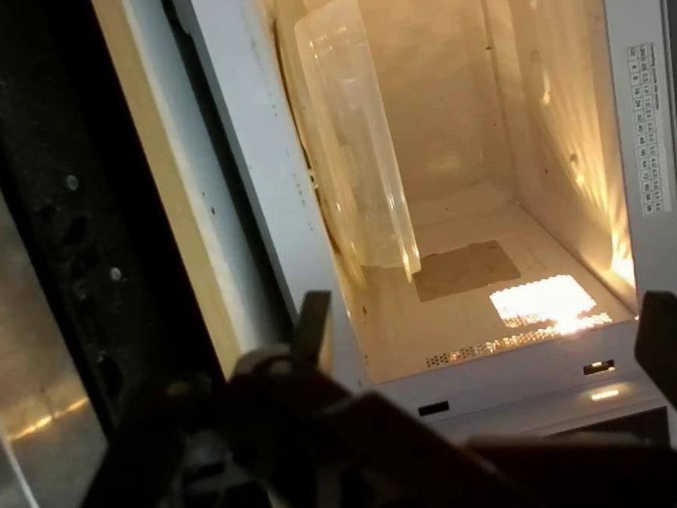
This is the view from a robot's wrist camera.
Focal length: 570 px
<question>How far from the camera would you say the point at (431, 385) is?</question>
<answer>0.438 m</answer>
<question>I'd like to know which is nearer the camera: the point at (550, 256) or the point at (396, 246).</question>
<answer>The point at (396, 246)</answer>
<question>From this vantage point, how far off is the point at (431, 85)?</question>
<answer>0.704 m</answer>
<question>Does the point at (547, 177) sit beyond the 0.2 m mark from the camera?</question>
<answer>Yes</answer>
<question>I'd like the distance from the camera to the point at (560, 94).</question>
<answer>0.512 m</answer>
